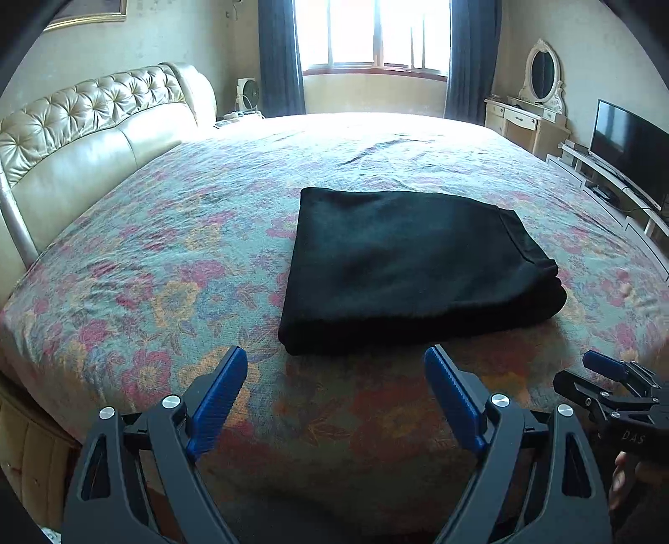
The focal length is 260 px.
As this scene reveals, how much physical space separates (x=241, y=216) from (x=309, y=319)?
0.29 meters

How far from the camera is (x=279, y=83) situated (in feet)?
7.29

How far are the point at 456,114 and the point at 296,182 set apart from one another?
290.6cm

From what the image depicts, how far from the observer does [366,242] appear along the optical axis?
0.26 m

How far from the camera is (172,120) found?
973 millimetres

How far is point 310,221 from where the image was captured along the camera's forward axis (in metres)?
0.30

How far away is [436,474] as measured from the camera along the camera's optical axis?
5.46 inches

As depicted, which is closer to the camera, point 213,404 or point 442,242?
point 213,404

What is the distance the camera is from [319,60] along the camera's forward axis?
2.20 m

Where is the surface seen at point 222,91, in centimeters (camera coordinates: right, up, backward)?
(-112.6, 187.0, -183.9)

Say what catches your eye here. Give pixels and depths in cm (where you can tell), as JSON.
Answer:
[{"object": "cream tufted headboard", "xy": [83, 137]}, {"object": "floral bedspread", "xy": [175, 268], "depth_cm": 31.2}, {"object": "TV", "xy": [631, 147]}, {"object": "oval mirror", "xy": [539, 88]}]

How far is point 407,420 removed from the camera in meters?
0.17

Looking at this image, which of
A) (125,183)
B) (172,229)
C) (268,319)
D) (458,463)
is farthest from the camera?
(125,183)

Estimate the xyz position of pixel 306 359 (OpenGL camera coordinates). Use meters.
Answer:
(-0.025, -0.068, -0.213)

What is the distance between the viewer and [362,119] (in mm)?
1112

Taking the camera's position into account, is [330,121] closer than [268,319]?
No

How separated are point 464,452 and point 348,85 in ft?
10.77

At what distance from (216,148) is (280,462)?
1045mm
